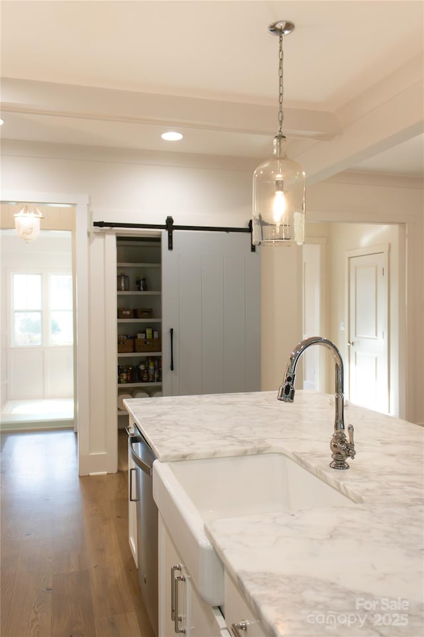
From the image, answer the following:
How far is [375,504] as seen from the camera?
49.8 inches

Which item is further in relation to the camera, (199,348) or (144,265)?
(144,265)

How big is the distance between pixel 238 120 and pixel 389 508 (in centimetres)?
284

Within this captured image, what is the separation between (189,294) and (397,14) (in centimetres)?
260

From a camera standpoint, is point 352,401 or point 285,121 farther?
point 352,401

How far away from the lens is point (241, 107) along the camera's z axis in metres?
3.42

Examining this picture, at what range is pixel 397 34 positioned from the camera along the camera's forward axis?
8.40ft

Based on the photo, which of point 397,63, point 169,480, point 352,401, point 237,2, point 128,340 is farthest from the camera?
point 352,401

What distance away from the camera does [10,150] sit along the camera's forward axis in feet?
13.0

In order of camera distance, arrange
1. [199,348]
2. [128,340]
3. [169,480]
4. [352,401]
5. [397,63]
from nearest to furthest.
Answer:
[169,480] < [397,63] < [199,348] < [128,340] < [352,401]

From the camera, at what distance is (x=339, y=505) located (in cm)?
141

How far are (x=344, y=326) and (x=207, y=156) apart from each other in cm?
317

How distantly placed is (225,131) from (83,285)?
5.36ft

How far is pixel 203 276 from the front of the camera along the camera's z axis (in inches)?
175

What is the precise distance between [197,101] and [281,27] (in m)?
0.96

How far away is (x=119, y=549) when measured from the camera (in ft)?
9.58

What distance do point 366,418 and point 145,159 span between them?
2952mm

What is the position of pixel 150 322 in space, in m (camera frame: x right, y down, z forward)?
(-0.70, 0.05, 5.83)

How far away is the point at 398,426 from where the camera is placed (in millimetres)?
2104

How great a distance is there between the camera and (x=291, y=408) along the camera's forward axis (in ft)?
8.21

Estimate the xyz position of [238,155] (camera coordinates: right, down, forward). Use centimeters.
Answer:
(23, -142, 442)

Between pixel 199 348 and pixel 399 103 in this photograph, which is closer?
pixel 399 103

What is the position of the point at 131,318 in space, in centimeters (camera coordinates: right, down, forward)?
(-89, 0, 562)
